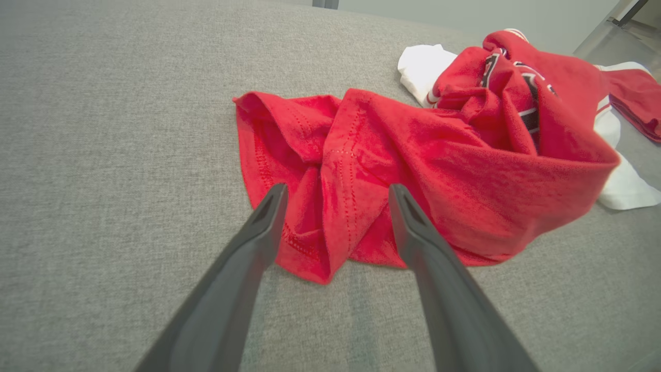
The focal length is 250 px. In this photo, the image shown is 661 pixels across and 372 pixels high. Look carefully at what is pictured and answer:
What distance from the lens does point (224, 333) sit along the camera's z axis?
5.8 cm

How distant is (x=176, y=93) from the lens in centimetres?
18.7

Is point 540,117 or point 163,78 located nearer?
point 540,117

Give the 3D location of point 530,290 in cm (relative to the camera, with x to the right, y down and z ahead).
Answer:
(13.3, 7.7, 16.3)

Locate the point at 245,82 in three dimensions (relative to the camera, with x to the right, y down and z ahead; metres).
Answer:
(-0.071, -0.077, 0.207)

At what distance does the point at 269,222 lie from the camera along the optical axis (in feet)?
0.272

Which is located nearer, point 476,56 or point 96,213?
point 96,213

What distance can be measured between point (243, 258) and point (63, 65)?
9.66 inches

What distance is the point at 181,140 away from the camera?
165mm

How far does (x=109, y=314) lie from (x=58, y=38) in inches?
9.82

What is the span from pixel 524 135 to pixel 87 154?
258 mm

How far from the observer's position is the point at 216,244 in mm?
135

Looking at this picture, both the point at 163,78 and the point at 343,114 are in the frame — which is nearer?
the point at 343,114

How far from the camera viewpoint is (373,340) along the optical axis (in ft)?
0.428

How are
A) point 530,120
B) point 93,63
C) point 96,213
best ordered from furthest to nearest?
point 93,63
point 530,120
point 96,213

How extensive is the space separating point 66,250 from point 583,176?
25.1 cm

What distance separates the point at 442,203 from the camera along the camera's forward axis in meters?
0.138

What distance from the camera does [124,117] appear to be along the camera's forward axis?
0.167m

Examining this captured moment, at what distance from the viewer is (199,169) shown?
0.156 m

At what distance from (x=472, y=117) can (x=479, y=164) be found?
47 millimetres

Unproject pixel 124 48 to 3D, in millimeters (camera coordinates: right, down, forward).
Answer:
(-178, -109, 208)

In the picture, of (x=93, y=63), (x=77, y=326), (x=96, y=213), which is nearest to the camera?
(x=77, y=326)

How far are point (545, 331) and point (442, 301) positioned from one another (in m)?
0.159
